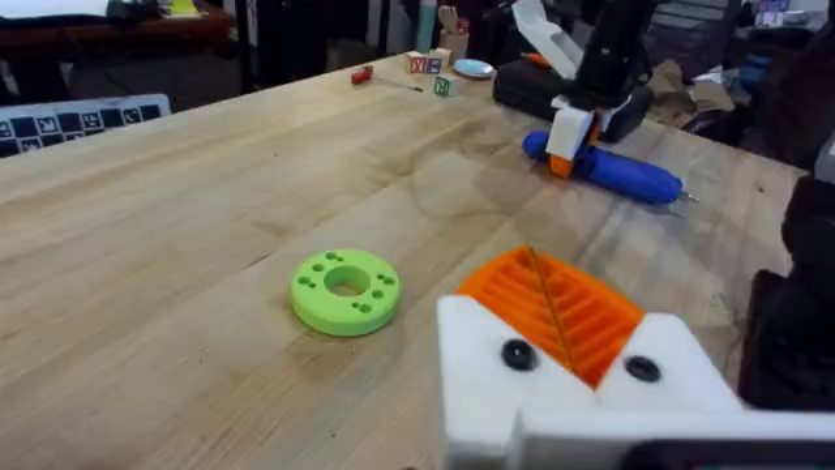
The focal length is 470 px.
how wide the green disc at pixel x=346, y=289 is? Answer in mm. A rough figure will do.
Somewhere near 86mm.
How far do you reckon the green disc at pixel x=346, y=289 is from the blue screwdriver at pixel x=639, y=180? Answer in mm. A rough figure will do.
Estimated: 400mm.
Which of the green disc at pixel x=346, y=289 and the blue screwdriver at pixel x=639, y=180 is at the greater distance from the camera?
Probably the blue screwdriver.
